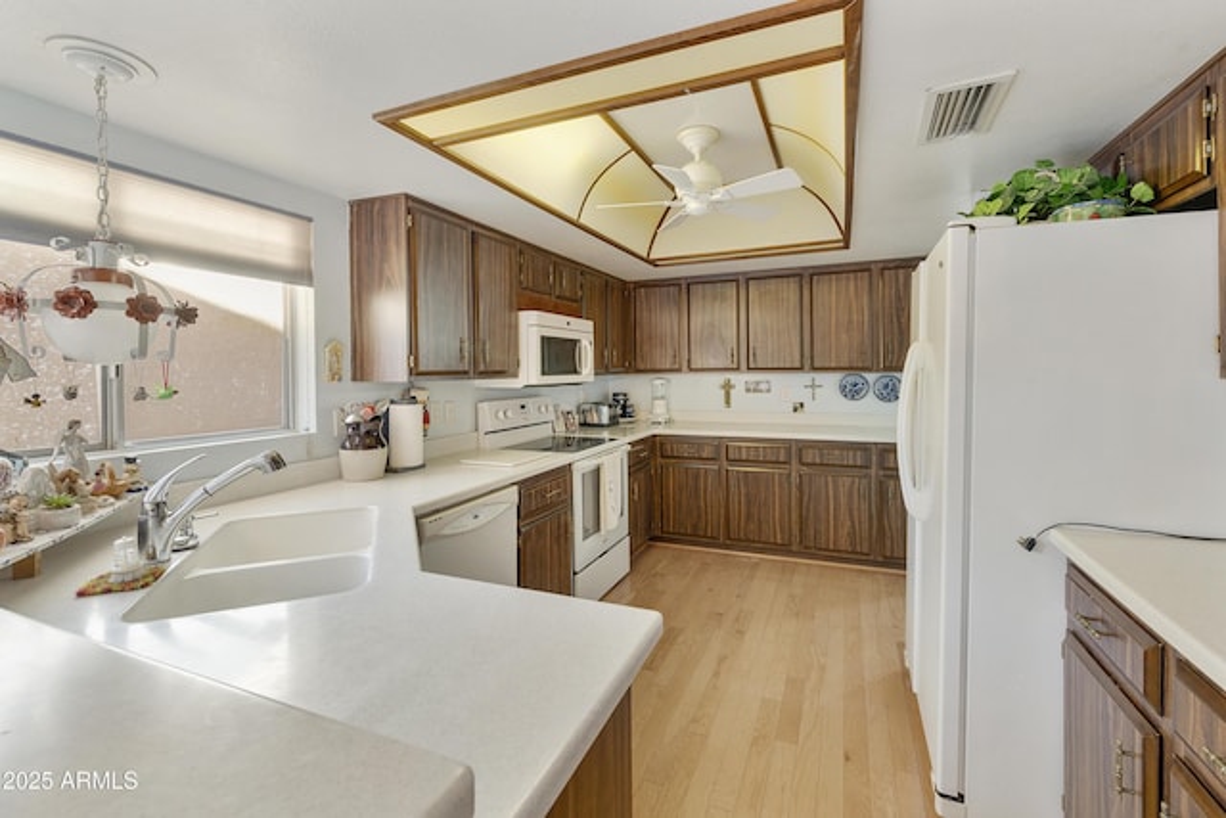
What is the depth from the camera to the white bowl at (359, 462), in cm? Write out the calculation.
Opposite edges: (339, 464), (386, 464)
Real span across the view ≈ 20.4 cm
Span in the image = 386 - 339 = 47 px
Focal length ≈ 530 px
Depth = focal length * real span / span in the image = 530 * 20.4 / 47 = 230.0 cm
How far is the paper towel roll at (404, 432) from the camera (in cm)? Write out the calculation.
Opposite edges: (406, 402), (406, 470)
Real span across the view ≈ 31.5 cm
Span in the image = 470 - 402 = 68 px
Depth = focal length * real span / span in the image = 530 * 31.5 / 68 = 245.5 cm
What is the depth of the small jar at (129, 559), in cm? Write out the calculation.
Opposite edges: (127, 536), (127, 581)
Real span across the view ≈ 10.1 cm
Span in the image = 581 - 536 = 45 px
Depth = focal length * real span / span in the image = 530 * 10.1 / 45 = 119.0 cm
